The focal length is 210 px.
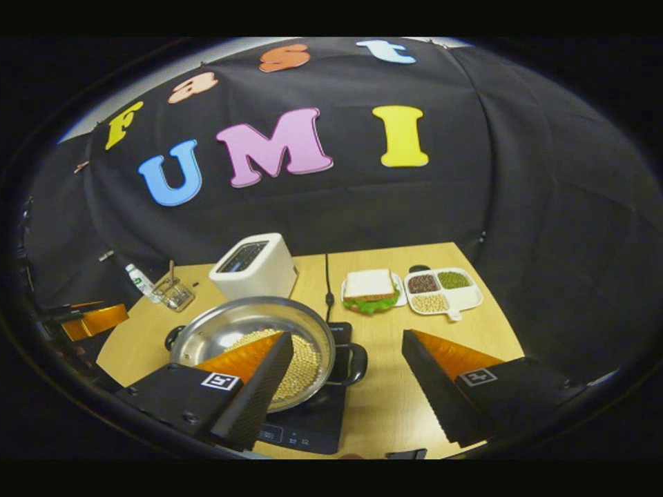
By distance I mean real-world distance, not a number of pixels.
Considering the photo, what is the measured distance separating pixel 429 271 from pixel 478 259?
59.0cm

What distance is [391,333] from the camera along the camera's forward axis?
32.6cm

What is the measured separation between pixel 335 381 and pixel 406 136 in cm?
73.7

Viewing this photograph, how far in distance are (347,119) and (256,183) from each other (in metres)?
0.392

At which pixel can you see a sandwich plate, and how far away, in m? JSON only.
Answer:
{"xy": [370, 286], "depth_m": 0.398}

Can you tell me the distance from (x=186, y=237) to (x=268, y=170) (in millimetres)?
569

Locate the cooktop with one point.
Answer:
(311, 427)

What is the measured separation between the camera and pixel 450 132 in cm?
50.7

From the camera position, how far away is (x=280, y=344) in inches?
4.67

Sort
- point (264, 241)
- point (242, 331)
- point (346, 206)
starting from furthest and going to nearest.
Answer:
point (346, 206), point (264, 241), point (242, 331)

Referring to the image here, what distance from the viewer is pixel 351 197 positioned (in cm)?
68.3

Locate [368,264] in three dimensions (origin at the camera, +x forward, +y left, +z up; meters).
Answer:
(0.570, -0.101, -0.048)

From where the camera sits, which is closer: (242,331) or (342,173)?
(242,331)

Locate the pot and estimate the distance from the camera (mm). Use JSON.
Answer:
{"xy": [233, 326], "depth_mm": 309}

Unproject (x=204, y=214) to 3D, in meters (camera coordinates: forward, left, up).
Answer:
(0.742, 0.538, 0.175)

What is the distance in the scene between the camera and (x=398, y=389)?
218mm

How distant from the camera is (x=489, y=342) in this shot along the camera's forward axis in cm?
23.5

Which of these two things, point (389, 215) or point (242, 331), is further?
point (389, 215)

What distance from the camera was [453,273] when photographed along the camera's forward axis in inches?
16.30

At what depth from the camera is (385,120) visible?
1.691 feet
